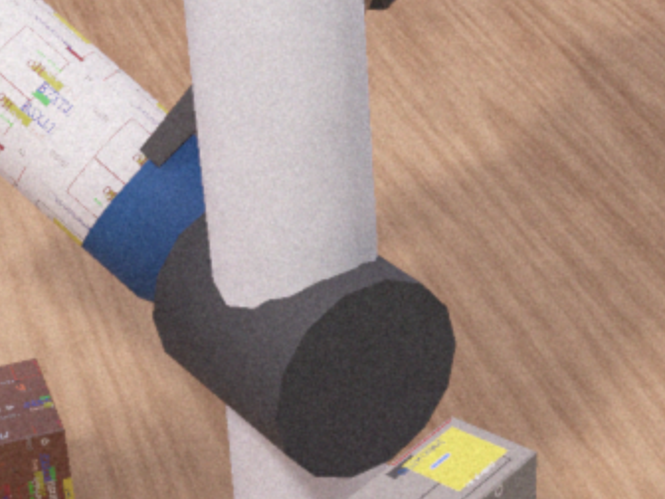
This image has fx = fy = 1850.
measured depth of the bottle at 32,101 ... 0.843 metres
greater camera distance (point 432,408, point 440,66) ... Point 440,66
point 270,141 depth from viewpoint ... 0.674 metres
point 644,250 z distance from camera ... 1.095 metres
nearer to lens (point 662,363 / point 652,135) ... Point 662,363
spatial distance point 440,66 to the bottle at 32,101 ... 0.540 metres
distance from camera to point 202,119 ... 0.691 metres
